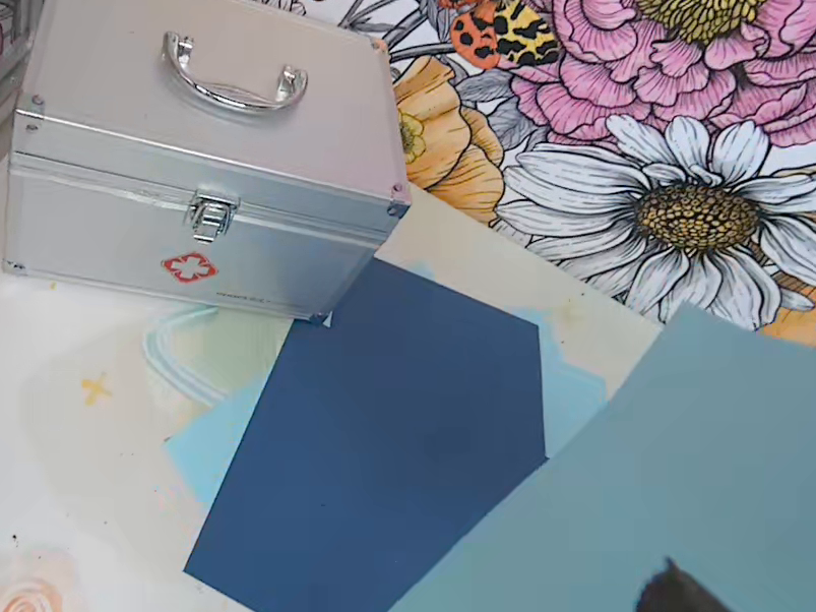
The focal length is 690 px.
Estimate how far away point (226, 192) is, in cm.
43.5
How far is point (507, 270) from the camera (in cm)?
69.0
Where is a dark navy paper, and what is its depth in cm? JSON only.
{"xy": [379, 420], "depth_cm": 54.0}
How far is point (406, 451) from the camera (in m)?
0.534
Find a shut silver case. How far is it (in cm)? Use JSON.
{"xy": [201, 171], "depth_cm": 41.9}
